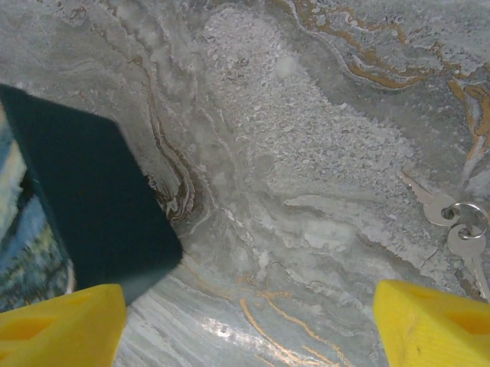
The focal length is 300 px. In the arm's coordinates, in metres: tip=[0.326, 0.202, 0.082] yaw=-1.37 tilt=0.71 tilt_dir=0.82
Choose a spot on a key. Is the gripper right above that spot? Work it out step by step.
Key: pixel (438, 202)
Spot straight below the gripper: (307, 266)
Gap right in the picture ≈ 0.059 m
Gap up in the picture ≈ 0.030 m
Picture right, in the arm's axes = (cos(yaw), sin(yaw)) = (cos(-1.37), sin(-1.37)) = (0.199, -0.980)
Picture up, in the arm's axes = (-sin(yaw), cos(yaw)) = (0.980, 0.199)
Move = gap right × picture right + gap up × picture up = 0.059 × (0.199, -0.980) + 0.030 × (0.980, 0.199) = (0.041, -0.052) m
New position = tip + move = (0.326, 0.202) + (0.041, -0.052) = (0.367, 0.150) m
Length of the move = √(0.041² + (-0.052)²) = 0.066 m
Lined up (within 0.02 m)? 0.066 ≥ 0.02, so no
